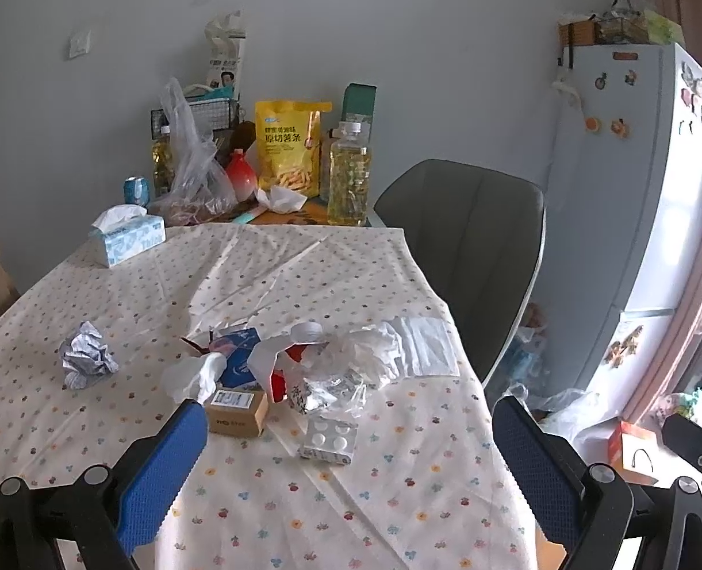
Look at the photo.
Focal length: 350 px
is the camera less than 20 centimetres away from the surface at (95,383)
No.

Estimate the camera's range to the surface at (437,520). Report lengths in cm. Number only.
20.8

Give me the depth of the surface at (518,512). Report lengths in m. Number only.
0.209

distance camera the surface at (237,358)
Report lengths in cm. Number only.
32.4

